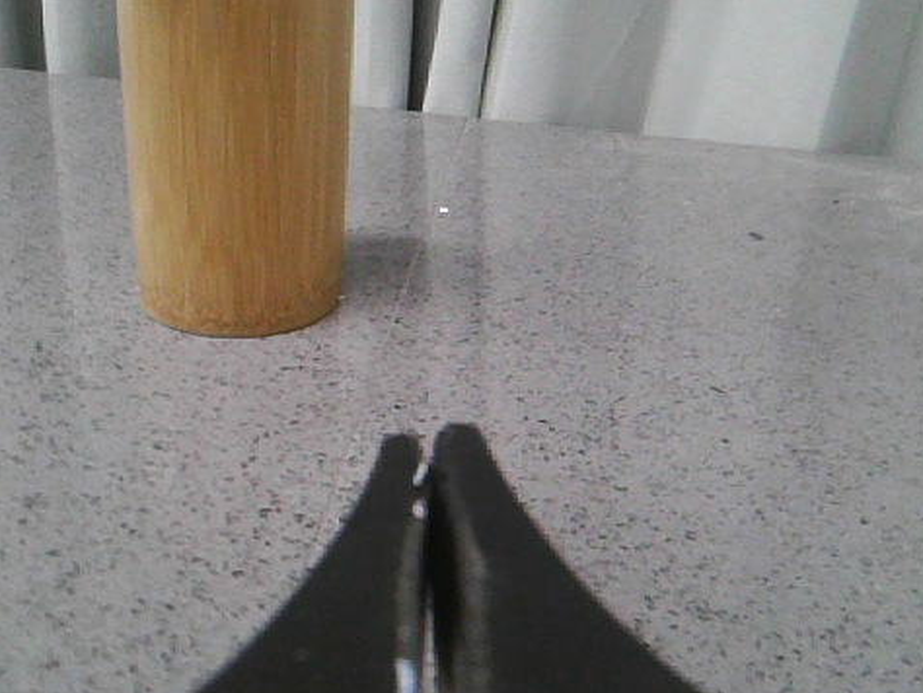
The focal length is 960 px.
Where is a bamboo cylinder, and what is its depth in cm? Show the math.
Pixel: (232, 39)
Edge pixels: (127, 145), (345, 145)
Size in pixels = 345 - 127 = 218 px
Actual size ≈ 7.7 cm
Depth = focal length * actual size / size in pixels = 960 * 7.7 / 218 = 33.9 cm
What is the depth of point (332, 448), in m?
0.295
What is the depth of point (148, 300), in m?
0.364
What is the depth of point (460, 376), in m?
0.342
